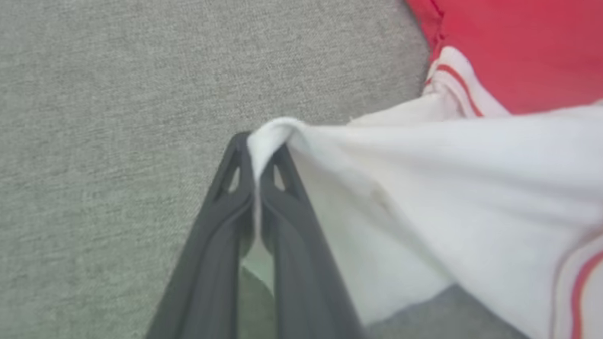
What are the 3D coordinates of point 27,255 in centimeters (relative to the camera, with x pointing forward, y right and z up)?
(11.3, -8.6, -2.8)

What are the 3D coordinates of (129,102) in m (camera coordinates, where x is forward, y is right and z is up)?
(0.135, -0.066, 0.025)

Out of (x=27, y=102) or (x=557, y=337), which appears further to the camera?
(x=27, y=102)

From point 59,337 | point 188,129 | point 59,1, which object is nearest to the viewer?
point 59,337

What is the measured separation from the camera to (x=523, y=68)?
0.14 meters

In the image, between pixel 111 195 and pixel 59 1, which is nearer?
pixel 111 195

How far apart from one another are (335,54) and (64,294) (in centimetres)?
12.4

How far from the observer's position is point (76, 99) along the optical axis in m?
0.14

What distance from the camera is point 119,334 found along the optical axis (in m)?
0.11

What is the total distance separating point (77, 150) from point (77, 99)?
0.076 feet

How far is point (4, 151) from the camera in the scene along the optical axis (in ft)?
0.41

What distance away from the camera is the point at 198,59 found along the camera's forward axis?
0.14 m

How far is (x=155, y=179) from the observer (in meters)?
0.12

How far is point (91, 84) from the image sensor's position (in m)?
0.14

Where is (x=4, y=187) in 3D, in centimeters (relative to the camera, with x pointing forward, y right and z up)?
(12.1, -10.3, -0.7)

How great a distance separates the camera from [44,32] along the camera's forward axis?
0.15m

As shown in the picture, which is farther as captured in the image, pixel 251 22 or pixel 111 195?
pixel 251 22

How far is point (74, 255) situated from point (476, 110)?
0.14 m

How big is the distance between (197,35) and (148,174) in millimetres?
65

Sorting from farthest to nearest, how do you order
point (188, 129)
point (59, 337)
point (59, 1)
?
point (59, 1), point (188, 129), point (59, 337)

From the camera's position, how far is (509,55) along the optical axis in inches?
5.68

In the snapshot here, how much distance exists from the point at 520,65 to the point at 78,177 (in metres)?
0.17

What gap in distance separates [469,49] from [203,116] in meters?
0.10
